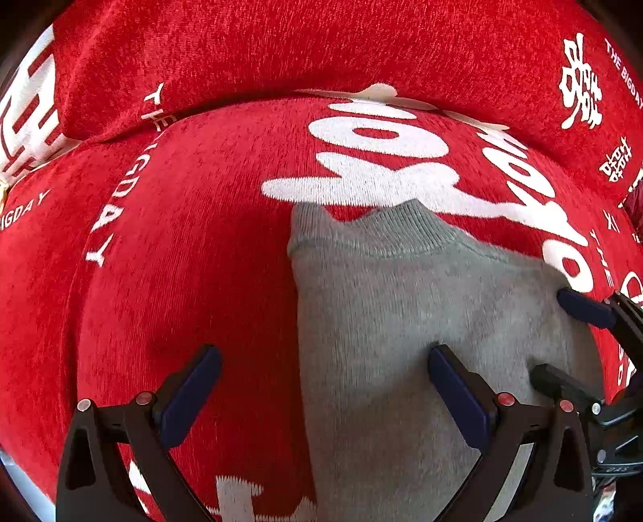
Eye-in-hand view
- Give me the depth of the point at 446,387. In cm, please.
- 9.0 centimeters.
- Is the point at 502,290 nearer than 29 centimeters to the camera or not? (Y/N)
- Y.
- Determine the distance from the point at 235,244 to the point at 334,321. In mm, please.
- 85 millimeters.
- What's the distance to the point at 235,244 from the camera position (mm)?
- 157 millimeters.
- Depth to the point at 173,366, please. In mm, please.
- 118 millimeters.
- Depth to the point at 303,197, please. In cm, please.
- 17.6 centimeters.
